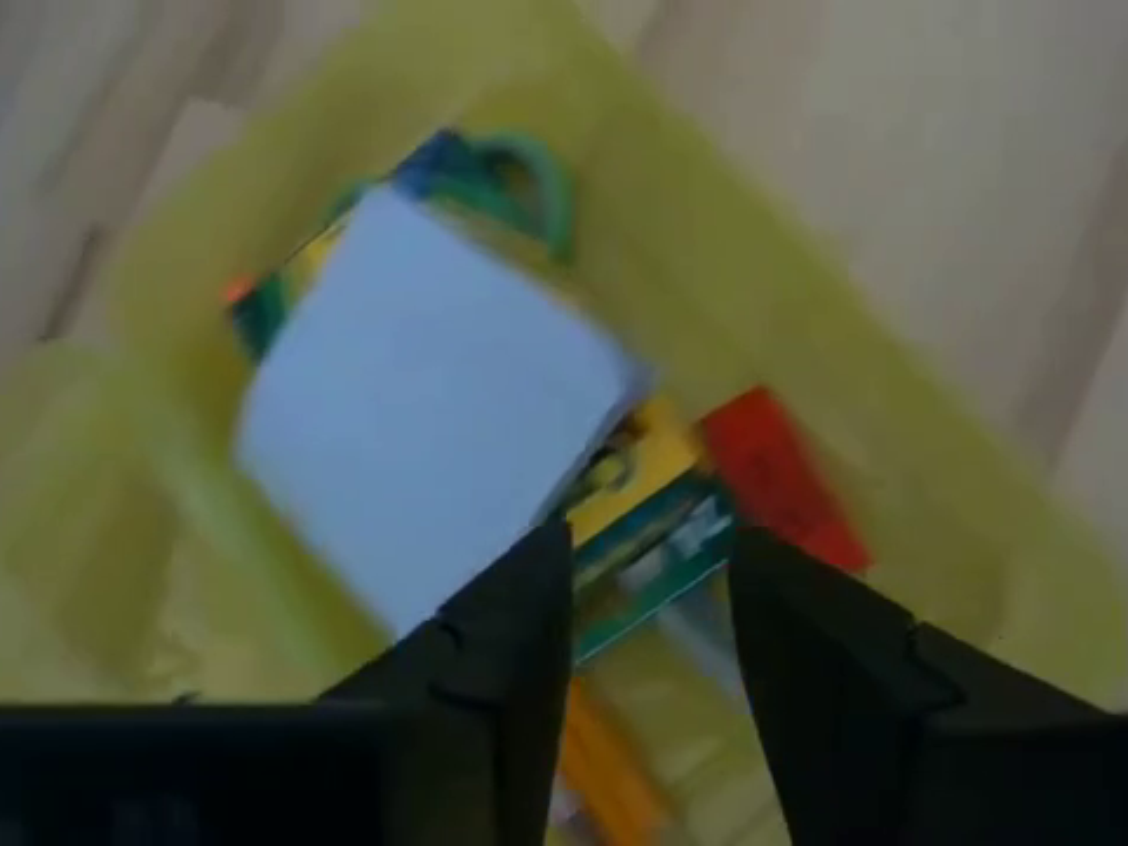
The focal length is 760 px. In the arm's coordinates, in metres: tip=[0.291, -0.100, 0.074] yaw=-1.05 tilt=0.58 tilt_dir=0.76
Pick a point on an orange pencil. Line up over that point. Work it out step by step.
Orange pencil: pixel (598, 776)
Where the gripper would land: (683, 574)
Gap right in the image ≈ -0.022 m
Gap up in the image ≈ -0.048 m
Image right, in the arm's axes = (cos(yaw), sin(yaw)) = (cos(-1.05), sin(-1.05)) = (0.498, -0.867)
Image up, in the arm's axes = (-sin(yaw), cos(yaw)) = (0.867, 0.498)
Move = gap right * image right + gap up * image up = -0.022 * (0.498, -0.867) + (-0.048) * (0.867, 0.498) = (-0.053, -0.005) m
Target = tip + move = (0.291, -0.100) + (-0.053, -0.005) = (0.238, -0.105) m
Distance to move = sqrt((-0.053)^2 + (-0.005)^2) = 0.053 m
Already lined up (within 0.02 m)? 0.053 >= 0.02, so no
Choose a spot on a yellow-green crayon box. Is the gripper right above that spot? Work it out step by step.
Yellow-green crayon box: pixel (645, 529)
Where the gripper would land: (683, 574)
Gap right in the image ≈ -0.007 m
Gap up in the image ≈ 0.010 m
Image right, in the arm's axes = (cos(yaw), sin(yaw)) = (cos(-1.05), sin(-1.05)) = (0.498, -0.867)
Image up, in the arm's axes = (-sin(yaw), cos(yaw)) = (0.867, 0.498)
Move = gap right * image right + gap up * image up = -0.007 * (0.498, -0.867) + 0.010 * (0.867, 0.498) = (0.005, 0.011) m
Target = tip + move = (0.291, -0.100) + (0.005, 0.011) = (0.296, -0.089) m
Distance to move = sqrt(0.005^2 + 0.011^2) = 0.012 m
Lined up (within 0.02 m)? 0.012 < 0.02, so yes
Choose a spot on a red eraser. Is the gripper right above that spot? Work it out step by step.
Red eraser: pixel (774, 473)
Where the gripper would land: (683, 574)
Gap right in the image ≈ 0.023 m
Gap up in the image ≈ 0.024 m
Image right, in the arm's axes = (cos(yaw), sin(yaw)) = (cos(-1.05), sin(-1.05)) = (0.498, -0.867)
Image up, in the arm's axes = (-sin(yaw), cos(yaw)) = (0.867, 0.498)
Move = gap right * image right + gap up * image up = 0.023 * (0.498, -0.867) + 0.024 * (0.867, 0.498) = (0.032, -0.008) m
Target = tip + move = (0.291, -0.100) + (0.032, -0.008) = (0.323, -0.108) m
Distance to move = sqrt(0.032^2 + (-0.008)^2) = 0.033 m
Lined up (within 0.02 m)? 0.033 >= 0.02, so no
